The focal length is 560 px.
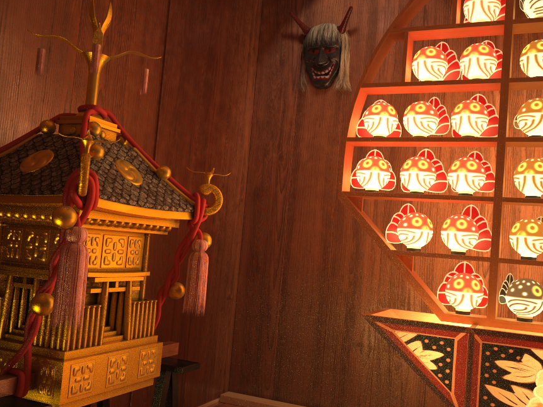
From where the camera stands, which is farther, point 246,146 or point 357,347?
point 246,146

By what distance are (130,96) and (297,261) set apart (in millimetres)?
1219

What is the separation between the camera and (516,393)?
69.0 inches

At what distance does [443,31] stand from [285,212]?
128 cm

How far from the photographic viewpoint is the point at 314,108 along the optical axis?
3011mm

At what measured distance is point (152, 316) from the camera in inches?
66.5

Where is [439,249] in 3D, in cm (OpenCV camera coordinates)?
(81, 22, 264)

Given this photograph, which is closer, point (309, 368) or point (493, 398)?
point (493, 398)

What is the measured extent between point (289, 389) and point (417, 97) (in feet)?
5.40

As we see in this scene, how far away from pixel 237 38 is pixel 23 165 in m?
1.74

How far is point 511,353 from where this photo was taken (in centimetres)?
177

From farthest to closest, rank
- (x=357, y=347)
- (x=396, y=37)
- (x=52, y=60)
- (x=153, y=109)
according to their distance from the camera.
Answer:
(x=357, y=347) > (x=153, y=109) > (x=396, y=37) > (x=52, y=60)

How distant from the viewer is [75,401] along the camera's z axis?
55.8 inches

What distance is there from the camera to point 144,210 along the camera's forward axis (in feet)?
5.01

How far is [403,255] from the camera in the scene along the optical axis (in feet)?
7.00

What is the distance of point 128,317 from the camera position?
1589 millimetres

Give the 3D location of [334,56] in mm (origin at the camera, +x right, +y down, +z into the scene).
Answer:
(333, -776, 2936)

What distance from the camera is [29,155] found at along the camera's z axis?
5.04ft

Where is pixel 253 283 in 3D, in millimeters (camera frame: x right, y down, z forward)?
(-95, 437, 3061)

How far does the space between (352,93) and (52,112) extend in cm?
154

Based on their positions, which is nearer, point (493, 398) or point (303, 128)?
point (493, 398)

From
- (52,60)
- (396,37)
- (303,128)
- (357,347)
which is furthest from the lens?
(303,128)

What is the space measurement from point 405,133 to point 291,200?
699 millimetres
